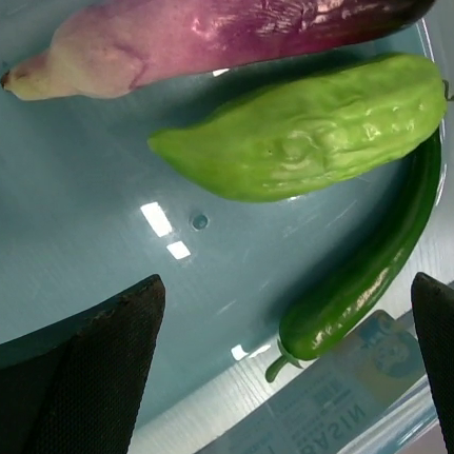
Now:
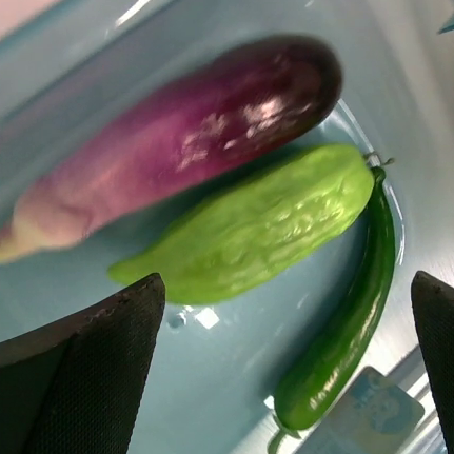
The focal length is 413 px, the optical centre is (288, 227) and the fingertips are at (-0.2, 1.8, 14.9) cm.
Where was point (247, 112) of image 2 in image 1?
out of view
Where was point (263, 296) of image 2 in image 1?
[297, 208]
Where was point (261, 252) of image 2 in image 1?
[323, 153]
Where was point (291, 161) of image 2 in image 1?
[367, 63]
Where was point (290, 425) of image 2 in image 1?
[293, 352]
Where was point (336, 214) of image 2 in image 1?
[407, 131]
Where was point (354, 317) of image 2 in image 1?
[383, 255]
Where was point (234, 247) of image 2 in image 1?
[298, 139]
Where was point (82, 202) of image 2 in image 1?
[141, 43]
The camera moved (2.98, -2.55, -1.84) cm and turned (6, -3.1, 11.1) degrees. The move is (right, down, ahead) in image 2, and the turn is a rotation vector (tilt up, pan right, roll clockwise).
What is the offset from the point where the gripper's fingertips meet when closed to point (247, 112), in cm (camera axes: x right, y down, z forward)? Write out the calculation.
Match in image 1: out of view, so can't triangulate
Depth by eye ≈ 17.1 cm
Right of the camera = (x − centre x) × depth / focal length = (247 − 288) × 17.1 / 413 = -1.7 cm
Down from the camera = (y − centre y) × depth / focal length = (112 − 227) × 17.1 / 413 = -4.8 cm
Offset = (right, down, depth) − fingertips = (-1.7, -4.8, 17.1) − (-0.2, 1.8, 14.9) = (-1.5, -6.6, 2.2) cm
Between the fingers? no
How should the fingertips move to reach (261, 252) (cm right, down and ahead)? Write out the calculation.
Match in image 1: (323, 153)
Lens distortion: small
Corrected for the turn = (323, 153) rotated by (-6, 3.1, -11.1) degrees = (334, 189)
Disparity in x = 334 − 261 = 73 px
Pixels from centre = 334 − 288 = 46 px
Depth = (focal length × move right − pixels from centre × move ahead) / disparity = (413 × 2.98 − 46 × (-1.84)) / 73 = (1230.74 − (-84.64)) / 73 = 1315.38 / 73 = 18.0 cm
Right of the camera = (x − centre x) × depth / focal length = (261 − 288) × 18.0 / 413 = -1.2 cm
Down from the camera = (y − centre y) × depth / focal length = (252 − 227) × 18.0 / 413 = 1.1 cm
Offset = (right, down, depth) − fingertips = (-1.2, 1.1, 18.0) − (-0.2, 1.8, 14.9) = (-1.0, -0.7, 3.1) cm
Between the fingers? no
